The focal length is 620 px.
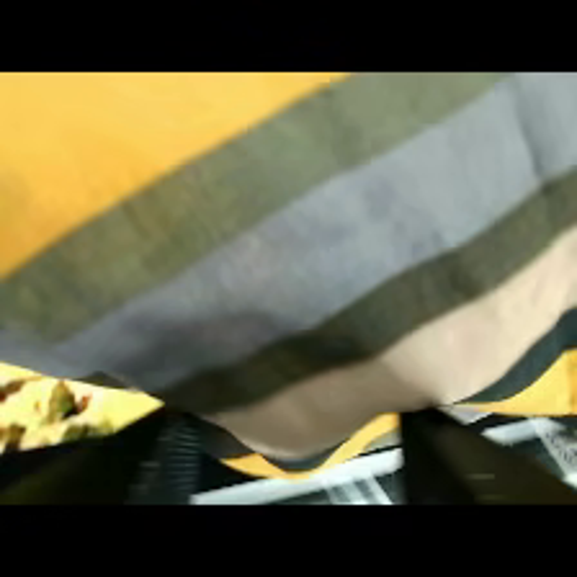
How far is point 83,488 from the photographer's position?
0.104 metres

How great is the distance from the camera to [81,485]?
0.103 metres
